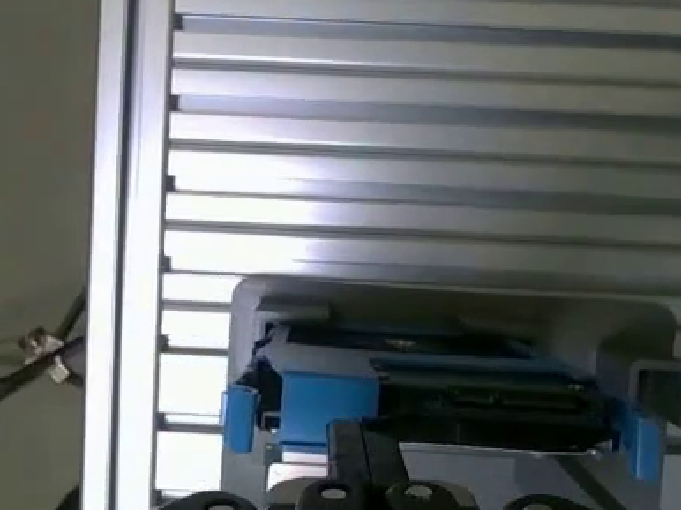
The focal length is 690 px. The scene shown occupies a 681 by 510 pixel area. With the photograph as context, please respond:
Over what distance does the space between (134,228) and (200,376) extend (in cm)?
8.1

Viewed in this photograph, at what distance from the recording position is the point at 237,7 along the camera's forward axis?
33.6cm

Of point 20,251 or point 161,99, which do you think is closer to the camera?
point 161,99

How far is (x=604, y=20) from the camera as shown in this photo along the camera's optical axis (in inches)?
13.37

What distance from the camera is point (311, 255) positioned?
344mm

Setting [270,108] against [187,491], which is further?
[187,491]

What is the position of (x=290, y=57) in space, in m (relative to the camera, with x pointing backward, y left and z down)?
(-0.338, 0.025, -0.098)

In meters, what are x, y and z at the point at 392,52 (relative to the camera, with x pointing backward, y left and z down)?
(-0.339, -0.025, -0.100)

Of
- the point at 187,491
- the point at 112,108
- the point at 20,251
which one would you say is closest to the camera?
the point at 112,108

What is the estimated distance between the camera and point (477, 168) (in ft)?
1.126

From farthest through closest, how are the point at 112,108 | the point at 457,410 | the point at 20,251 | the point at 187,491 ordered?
the point at 20,251, the point at 187,491, the point at 112,108, the point at 457,410

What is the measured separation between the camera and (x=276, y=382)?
194 millimetres

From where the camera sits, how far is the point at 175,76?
0.337m

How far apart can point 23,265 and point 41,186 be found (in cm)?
13.9

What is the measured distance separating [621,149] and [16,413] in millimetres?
1131

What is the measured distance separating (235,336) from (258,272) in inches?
1.31

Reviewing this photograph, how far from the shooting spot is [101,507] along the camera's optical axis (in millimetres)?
349

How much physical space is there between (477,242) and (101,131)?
19.5 centimetres

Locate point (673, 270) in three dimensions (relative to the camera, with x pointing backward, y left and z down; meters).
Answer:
(-0.349, -0.164, 0.008)

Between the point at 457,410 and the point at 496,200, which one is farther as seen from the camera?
the point at 496,200

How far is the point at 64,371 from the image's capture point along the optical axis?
804 millimetres

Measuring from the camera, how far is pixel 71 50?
44.86 inches

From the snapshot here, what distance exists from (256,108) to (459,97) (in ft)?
0.329
